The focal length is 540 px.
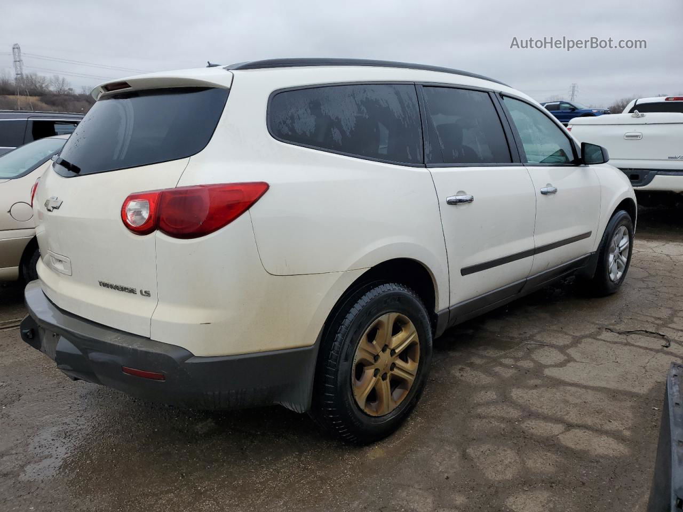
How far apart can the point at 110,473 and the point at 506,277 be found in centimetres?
235

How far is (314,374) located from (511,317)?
245 cm

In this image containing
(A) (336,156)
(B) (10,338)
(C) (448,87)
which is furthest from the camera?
(B) (10,338)

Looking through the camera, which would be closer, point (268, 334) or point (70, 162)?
point (268, 334)

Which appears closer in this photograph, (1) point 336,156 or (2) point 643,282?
(1) point 336,156

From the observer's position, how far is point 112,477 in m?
2.33

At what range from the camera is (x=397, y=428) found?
2.62 metres

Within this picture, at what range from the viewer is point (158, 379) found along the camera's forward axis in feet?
6.52

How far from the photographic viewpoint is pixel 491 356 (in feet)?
11.4

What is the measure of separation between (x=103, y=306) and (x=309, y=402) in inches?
35.4

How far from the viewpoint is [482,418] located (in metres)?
2.73

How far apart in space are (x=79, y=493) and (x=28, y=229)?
266 centimetres

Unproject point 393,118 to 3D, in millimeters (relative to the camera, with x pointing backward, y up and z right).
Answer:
(-2697, 685, 258)

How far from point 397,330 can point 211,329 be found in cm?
95

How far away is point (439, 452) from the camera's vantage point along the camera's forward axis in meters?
2.46

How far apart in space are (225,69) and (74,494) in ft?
6.08

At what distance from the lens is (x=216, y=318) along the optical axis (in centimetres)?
195

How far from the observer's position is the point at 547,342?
3.70m

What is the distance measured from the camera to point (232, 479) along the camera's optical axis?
2.31 meters

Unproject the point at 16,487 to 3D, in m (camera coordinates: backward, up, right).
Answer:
(-2.27, -0.97, -1.36)

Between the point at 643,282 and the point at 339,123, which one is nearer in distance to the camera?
the point at 339,123

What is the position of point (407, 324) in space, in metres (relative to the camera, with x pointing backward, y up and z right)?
(-2.57, -0.32, 0.31)

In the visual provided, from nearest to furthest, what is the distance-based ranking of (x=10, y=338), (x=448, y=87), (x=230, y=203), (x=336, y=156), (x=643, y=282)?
1. (x=230, y=203)
2. (x=336, y=156)
3. (x=448, y=87)
4. (x=10, y=338)
5. (x=643, y=282)
